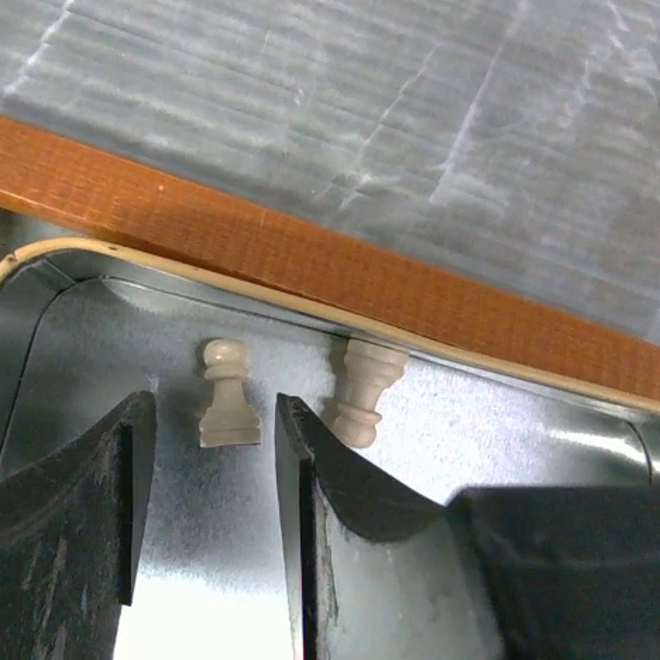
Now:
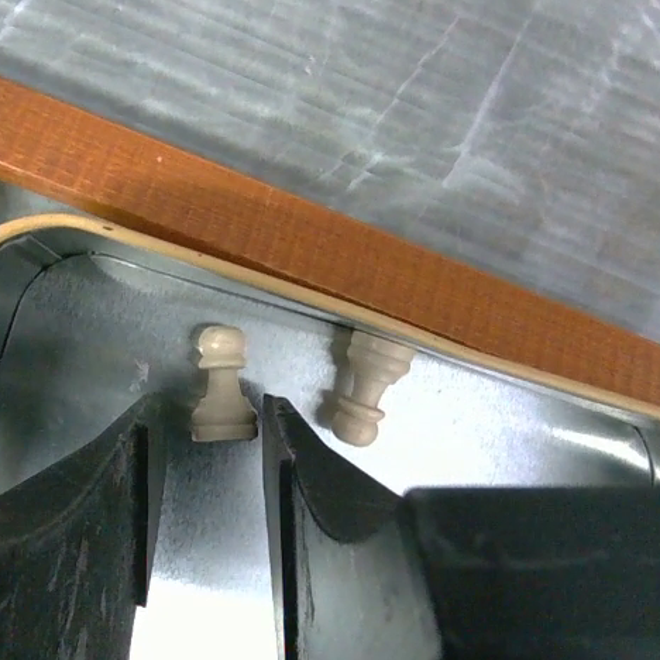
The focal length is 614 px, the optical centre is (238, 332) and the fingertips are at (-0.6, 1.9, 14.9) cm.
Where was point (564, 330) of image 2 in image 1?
[550, 331]
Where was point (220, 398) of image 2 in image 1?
[225, 406]
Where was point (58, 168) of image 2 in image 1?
[69, 199]
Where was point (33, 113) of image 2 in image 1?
[46, 152]
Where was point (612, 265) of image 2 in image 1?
[597, 270]
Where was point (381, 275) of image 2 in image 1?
[370, 285]
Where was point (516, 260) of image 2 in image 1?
[504, 268]
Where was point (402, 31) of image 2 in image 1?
[383, 62]
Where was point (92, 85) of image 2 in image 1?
[99, 124]
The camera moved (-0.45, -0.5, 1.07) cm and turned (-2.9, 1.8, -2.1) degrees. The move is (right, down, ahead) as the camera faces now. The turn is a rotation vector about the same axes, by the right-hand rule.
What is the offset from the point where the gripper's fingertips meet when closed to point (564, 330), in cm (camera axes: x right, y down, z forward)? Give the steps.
In image 1: (550, 331)
Lens distortion: small
Without the rotation = (550, 331) rotated by (2.9, -1.8, 2.1) degrees = (527, 311)
Parallax in x = 527 − 564 = -37 px
Pixels from centre = 527 − 238 = 289 px
Depth = (focal length × move right − pixels from centre × move ahead) ÷ parallax = (614 × (-0.45) − 289 × 1.07) ÷ (-37) = (-276.3 − 309.23) ÷ (-37) = -585.53 ÷ (-37) = 15.8 cm
Right of the camera = (x − centre x) × depth ÷ focal length = (564 − 238) × 15.8 ÷ 614 = 8.4 cm
Down from the camera = (y − centre y) × depth ÷ focal length = (330 − 332) × 15.8 ÷ 614 = -0.1 cm
Offset = (right, down, depth) − fingertips = (8.4, -0.1, 15.8) − (-0.6, 1.9, 14.9) = (9.0, -2.0, 0.9) cm
Between the fingers? no
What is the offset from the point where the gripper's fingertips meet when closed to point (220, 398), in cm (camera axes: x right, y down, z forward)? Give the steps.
In image 1: (225, 406)
Lens distortion: small
Without the rotation = (225, 406) rotated by (2.9, -1.8, 2.1) degrees = (204, 374)
Parallax in y = 374 − 398 = -24 px
Pixels from centre = 374 − 332 = 42 px
Depth = (focal length × move down − pixels from centre × move ahead) ÷ parallax = (614 × (-0.5) − 42 × 1.07) ÷ (-24) = (-307 − 44.94) ÷ (-24) = -351.94 ÷ (-24) = 14.7 cm
Right of the camera = (x − centre x) × depth ÷ focal length = (220 − 238) × 14.7 ÷ 614 = -0.4 cm
Down from the camera = (y − centre y) × depth ÷ focal length = (398 − 332) × 14.7 ÷ 614 = 1.6 cm
Offset = (right, down, depth) − fingertips = (-0.4, 1.6, 14.7) − (-0.6, 1.9, 14.9) = (0.2, -0.3, -0.2) cm
Between the fingers? yes
